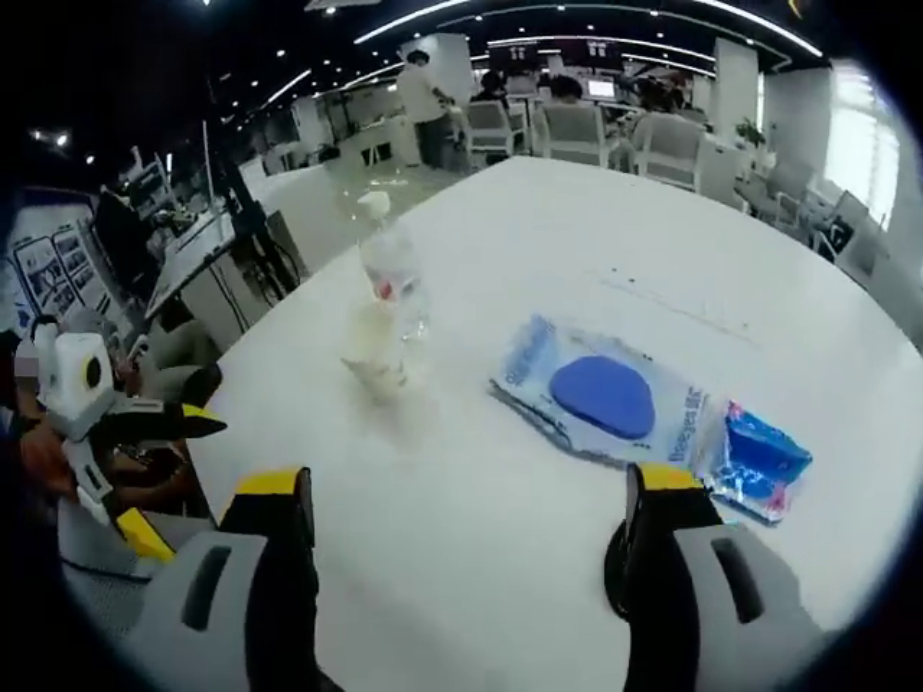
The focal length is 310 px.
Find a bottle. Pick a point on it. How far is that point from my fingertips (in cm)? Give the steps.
Where the fingertips would meet: pixel (492, 465), depth: about 12.8 cm
Bottle: pixel (390, 258), depth: about 29.1 cm
Ahead = object depth - fingertip depth = 29.1 - 12.8 = 16.3 cm
Right of the fingertips: about -8.8 cm
Down from the fingertips: about -13.8 cm
Straight-line distance = sqrt(ahead^2 + right^2 + down^2) = sqrt(16.3^2 + (-8.8)^2 + (-13.8)^2) = 23.1 cm
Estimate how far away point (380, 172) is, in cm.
384.3
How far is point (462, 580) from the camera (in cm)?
18.7
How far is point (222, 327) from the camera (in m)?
1.379
